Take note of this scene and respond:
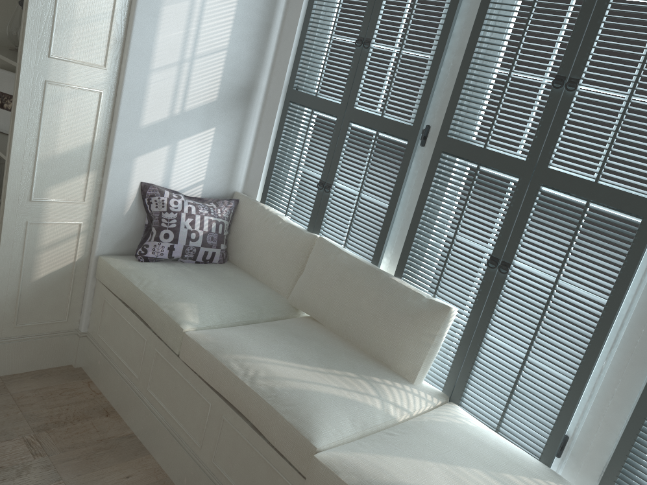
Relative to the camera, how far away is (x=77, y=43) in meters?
2.37

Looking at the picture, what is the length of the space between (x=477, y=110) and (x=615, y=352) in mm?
1022

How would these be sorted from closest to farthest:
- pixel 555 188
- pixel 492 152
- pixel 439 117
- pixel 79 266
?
1. pixel 555 188
2. pixel 492 152
3. pixel 439 117
4. pixel 79 266

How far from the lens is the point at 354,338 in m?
2.43

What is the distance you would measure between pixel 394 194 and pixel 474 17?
764 millimetres

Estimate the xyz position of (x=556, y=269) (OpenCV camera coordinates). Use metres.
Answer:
(0.81, 0.09, 1.99)

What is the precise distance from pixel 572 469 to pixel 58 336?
233cm

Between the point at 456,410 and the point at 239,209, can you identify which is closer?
the point at 456,410

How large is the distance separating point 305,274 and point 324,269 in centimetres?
12

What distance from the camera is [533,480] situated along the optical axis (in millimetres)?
1816

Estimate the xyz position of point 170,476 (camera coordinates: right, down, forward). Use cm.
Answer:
(-62, 95, 232)

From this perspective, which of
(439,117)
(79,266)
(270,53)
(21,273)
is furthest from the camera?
(270,53)

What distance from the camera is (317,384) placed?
2.03 meters

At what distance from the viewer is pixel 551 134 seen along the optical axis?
1.99 metres

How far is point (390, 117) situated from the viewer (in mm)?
2562

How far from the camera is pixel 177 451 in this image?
90.1 inches

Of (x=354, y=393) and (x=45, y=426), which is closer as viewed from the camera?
(x=354, y=393)

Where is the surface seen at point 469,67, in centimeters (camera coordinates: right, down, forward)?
(56, -67, 221)

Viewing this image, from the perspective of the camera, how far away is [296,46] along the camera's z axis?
2946 millimetres

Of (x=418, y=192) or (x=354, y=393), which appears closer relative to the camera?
(x=354, y=393)

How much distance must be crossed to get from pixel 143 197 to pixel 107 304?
0.53 m

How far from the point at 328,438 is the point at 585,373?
886 millimetres

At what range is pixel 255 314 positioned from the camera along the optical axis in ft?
8.32
